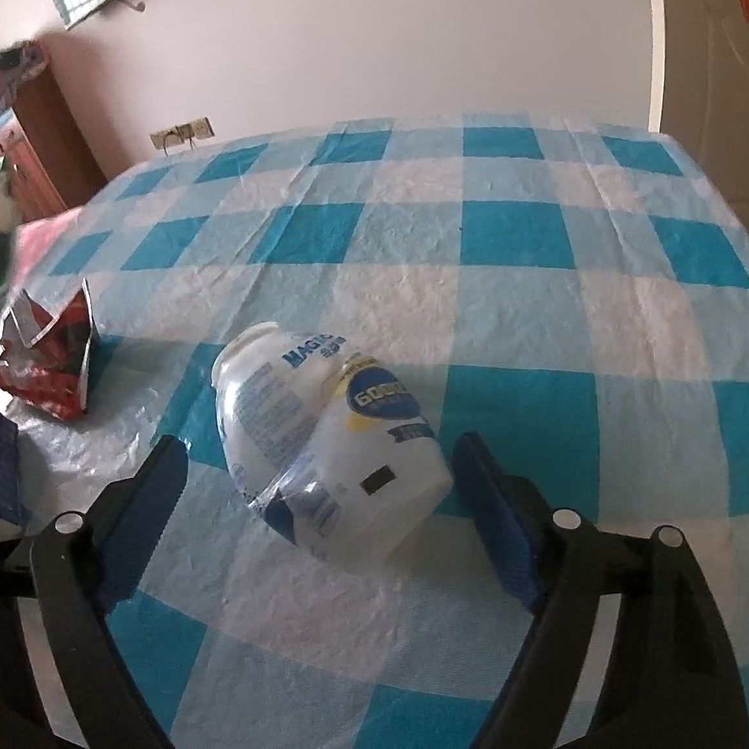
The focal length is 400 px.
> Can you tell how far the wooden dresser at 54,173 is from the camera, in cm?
151 cm
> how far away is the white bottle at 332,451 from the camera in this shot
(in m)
0.10 m
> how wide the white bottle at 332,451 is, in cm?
6 cm
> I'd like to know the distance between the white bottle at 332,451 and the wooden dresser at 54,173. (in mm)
2095 mm
